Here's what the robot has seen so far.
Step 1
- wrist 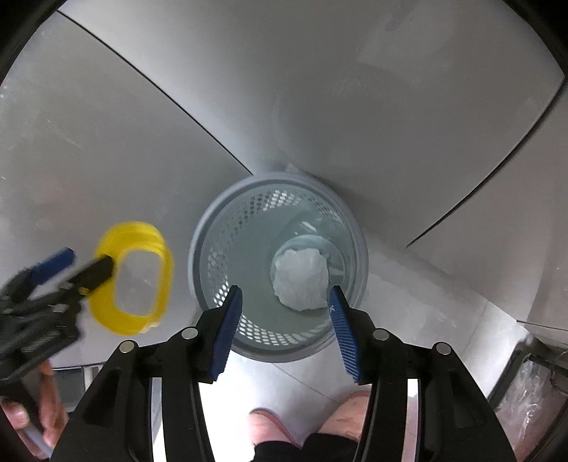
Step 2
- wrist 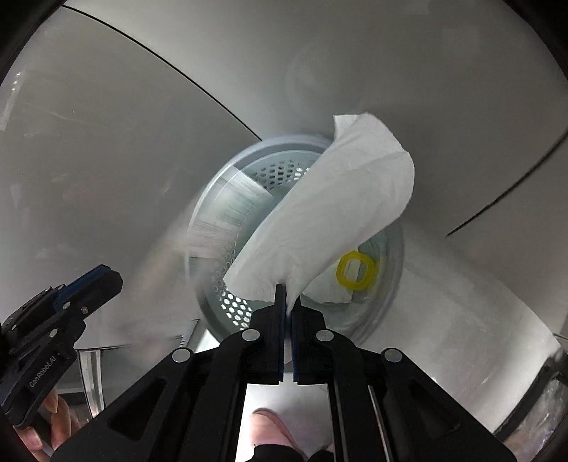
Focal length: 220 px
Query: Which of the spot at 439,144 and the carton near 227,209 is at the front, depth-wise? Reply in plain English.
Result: Of the two, the spot at 439,144 and the carton near 227,209, the one nearest the camera is the spot at 439,144.
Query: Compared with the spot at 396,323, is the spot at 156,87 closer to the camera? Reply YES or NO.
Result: YES
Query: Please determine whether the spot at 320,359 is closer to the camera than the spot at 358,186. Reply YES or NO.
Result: YES
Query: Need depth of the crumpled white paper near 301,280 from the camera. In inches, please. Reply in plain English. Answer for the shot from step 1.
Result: Along the camera's viewing axis, the crumpled white paper near 301,280 is 15.8 inches out.
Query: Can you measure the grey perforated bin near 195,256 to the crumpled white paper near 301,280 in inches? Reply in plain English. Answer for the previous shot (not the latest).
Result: Measured point to point, the grey perforated bin near 195,256 and the crumpled white paper near 301,280 are 7.7 inches apart.
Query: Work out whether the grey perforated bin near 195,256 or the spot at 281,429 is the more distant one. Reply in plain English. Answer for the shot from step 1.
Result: Of the grey perforated bin near 195,256 and the spot at 281,429, the one with the larger depth is the spot at 281,429.
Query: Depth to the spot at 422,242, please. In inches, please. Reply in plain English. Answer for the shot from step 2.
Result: Along the camera's viewing axis, the spot at 422,242 is 12.0 inches out.
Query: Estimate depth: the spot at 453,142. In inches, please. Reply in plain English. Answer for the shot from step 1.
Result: From the lens, the spot at 453,142 is about 4.1 inches away.
